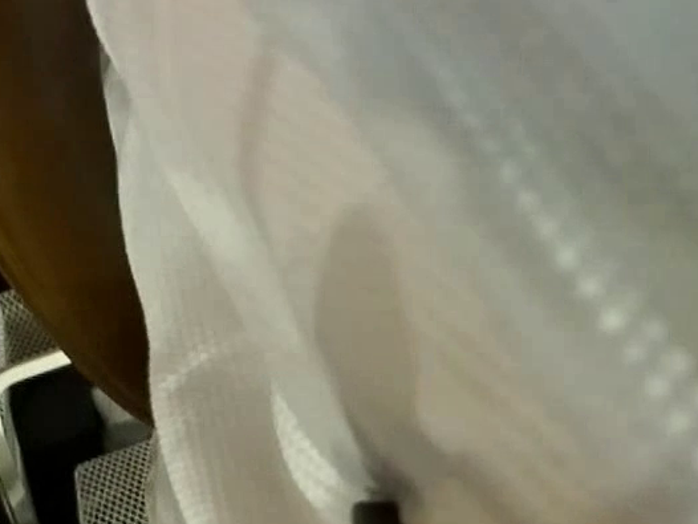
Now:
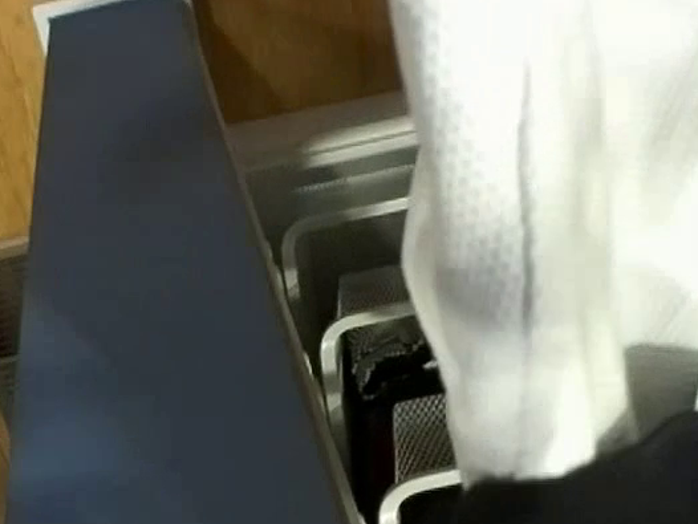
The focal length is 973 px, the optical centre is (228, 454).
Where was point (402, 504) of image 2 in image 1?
[5, 394]
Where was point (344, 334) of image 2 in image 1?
out of view
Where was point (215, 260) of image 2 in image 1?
out of view
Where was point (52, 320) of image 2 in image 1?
out of view
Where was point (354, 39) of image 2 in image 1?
out of view
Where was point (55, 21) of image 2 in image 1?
out of view
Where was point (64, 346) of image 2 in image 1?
out of view
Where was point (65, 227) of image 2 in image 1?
out of view
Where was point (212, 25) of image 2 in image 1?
out of view
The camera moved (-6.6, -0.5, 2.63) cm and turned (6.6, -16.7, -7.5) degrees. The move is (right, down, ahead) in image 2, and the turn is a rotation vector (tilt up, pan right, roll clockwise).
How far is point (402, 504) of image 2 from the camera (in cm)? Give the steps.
Same point in image 1: (5, 394)
Lens distortion: small
Corrected for the turn = (5, 394) rotated by (-6.6, 16.7, 7.5) degrees = (294, 497)
Parallax in x = 294 - 402 = -108 px
Pixels from centre = 294 - 228 = 66 px
Depth = (focal length · move right - pixels from centre · move ahead) / parallax = (973 · (-6.6) - 66 · 2.63) / (-108) = (-6421.8 - 173.58) / (-108) = -6595.38 / (-108) = 61.1 cm
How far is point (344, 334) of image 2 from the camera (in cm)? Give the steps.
Same point in image 1: out of view, so can't triangulate
Depth by eye ≈ 75.9 cm
